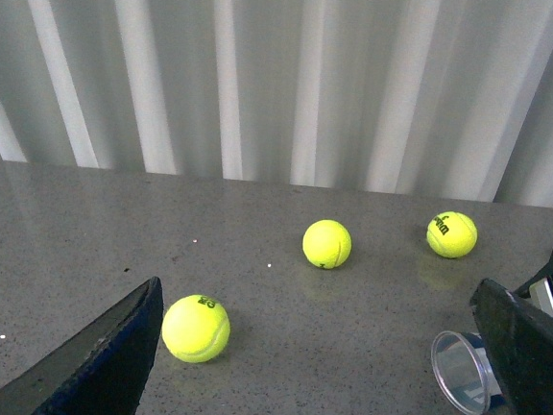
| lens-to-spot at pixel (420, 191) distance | 29.5 inches |
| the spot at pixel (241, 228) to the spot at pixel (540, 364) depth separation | 21.0 inches |
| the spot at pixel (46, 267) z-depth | 20.0 inches |
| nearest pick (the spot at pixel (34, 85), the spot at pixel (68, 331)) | the spot at pixel (68, 331) |
